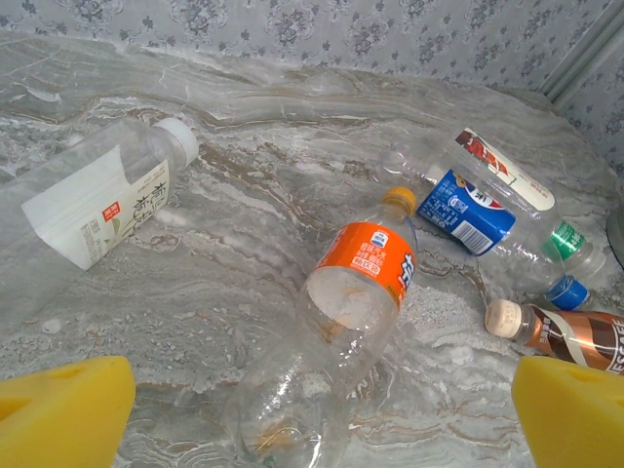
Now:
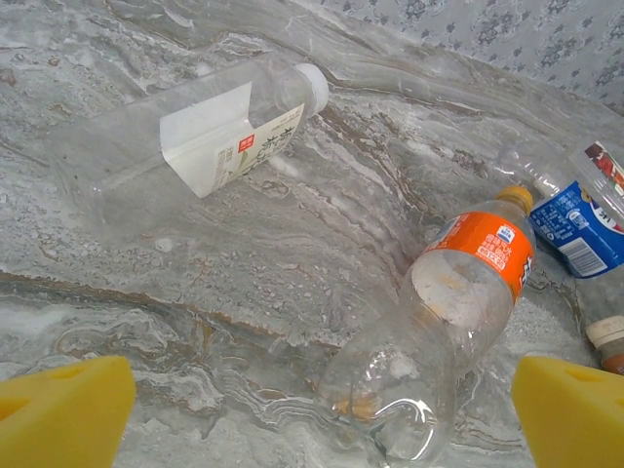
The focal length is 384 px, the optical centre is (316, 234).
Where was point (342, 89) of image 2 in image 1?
[224, 128]
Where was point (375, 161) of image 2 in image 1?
[265, 191]
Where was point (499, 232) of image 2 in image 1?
[373, 239]
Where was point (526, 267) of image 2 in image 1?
[406, 265]
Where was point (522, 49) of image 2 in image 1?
[398, 52]
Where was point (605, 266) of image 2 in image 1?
[491, 241]
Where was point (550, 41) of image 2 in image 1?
[420, 41]
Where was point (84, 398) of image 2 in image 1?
on the gripper
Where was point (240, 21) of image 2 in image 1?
[110, 84]
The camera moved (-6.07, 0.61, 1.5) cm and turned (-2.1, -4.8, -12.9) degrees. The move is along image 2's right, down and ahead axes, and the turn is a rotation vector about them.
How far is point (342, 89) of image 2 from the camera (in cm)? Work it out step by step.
In image 1: (224, 128)
Lens distortion: small
Corrected for the turn = (224, 128) rotated by (2.1, 4.8, 12.9) degrees = (284, 100)
Disparity in x = 284 − 342 = -58 px
Pixels from centre = 284 − 316 = -32 px
Depth = (focal length × move right − pixels from centre × move ahead) / disparity = (384 × (-6.07) − (-32) × 1.5) / (-58) = (-2330.88 − (-48)) / (-58) = -2282.88 / (-58) = 39.4 cm
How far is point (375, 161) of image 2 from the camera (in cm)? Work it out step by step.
In image 1: (265, 191)
Lens distortion: small
Corrected for the turn = (265, 191) rotated by (2.1, 4.8, 12.9) degrees = (309, 170)
Disparity in x = 309 − 375 = -66 px
Pixels from centre = 309 − 316 = -7 px
Depth = (focal length × move right − pixels from centre × move ahead) / disparity = (384 × (-6.07) − (-7) × 1.5) / (-66) = (-2330.88 − (-10.5)) / (-66) = -2320.38 / (-66) = 35.2 cm
